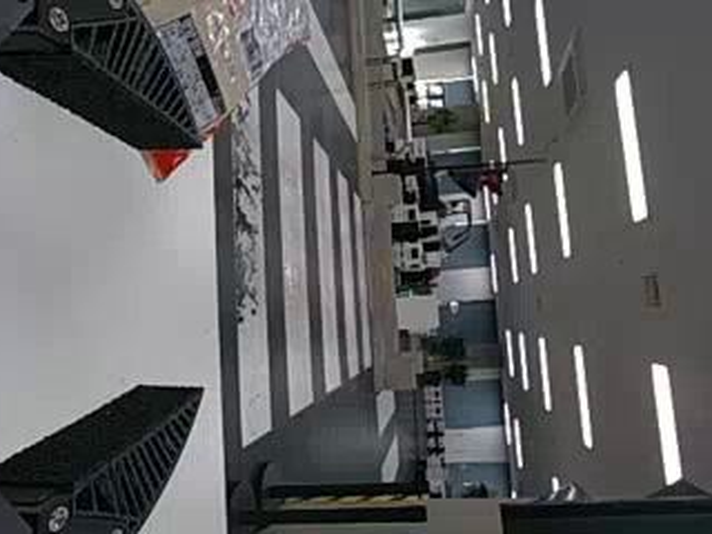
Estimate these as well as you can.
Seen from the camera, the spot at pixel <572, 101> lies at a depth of 5.29 m.
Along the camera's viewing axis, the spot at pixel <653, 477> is 3.99 m out.
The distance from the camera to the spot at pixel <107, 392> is 0.44 m.
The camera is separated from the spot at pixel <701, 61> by 2.83 m.
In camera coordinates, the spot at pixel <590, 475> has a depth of 5.86 m.
